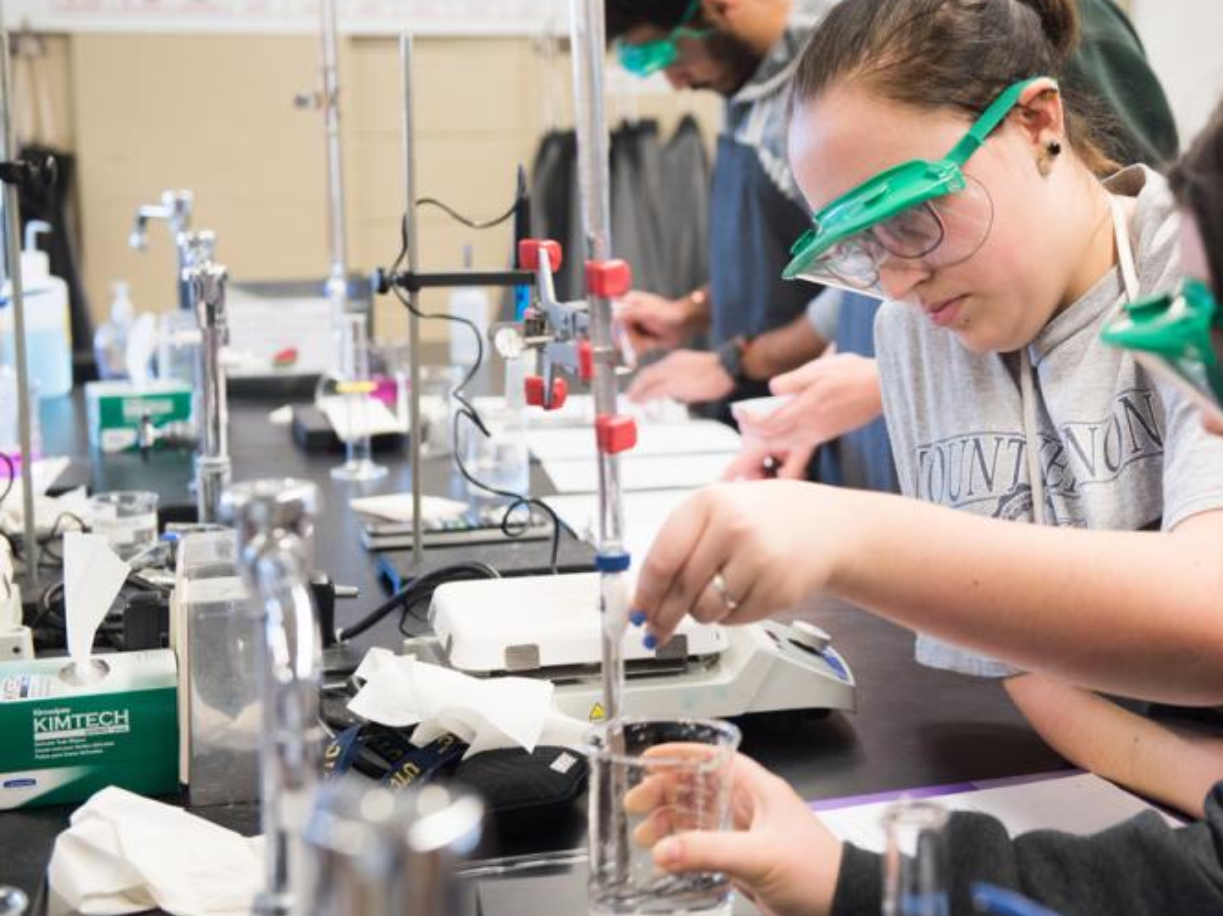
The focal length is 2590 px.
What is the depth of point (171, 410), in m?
3.022
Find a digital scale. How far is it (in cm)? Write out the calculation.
Pixel: (650, 676)
Edges: (430, 617), (852, 691)
Apparent span = √((852 - 430)² + (691 - 617)²) = 428 px
Physical span ≈ 30.5 cm
Depth = focal length × physical span / apparent span = 2590 × 30.5 / 428 = 184.6 cm
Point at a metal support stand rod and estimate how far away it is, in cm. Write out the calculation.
Pixel: (414, 294)
Edges: (406, 33), (417, 566)
Apparent span = √((417 - 406)² + (566 - 33)²) = 533 px
Physical span ≈ 46.9 cm
Depth = focal length × physical span / apparent span = 2590 × 46.9 / 533 = 227.9 cm
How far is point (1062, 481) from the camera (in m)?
1.973
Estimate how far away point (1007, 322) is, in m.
1.937
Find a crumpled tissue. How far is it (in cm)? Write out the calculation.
Pixel: (460, 705)
Edges: (357, 678), (584, 729)
Apparent span = √((584 - 357)² + (729 - 678)²) = 233 px
Physical span ≈ 15.5 cm
Depth = focal length × physical span / apparent span = 2590 × 15.5 / 233 = 172.3 cm
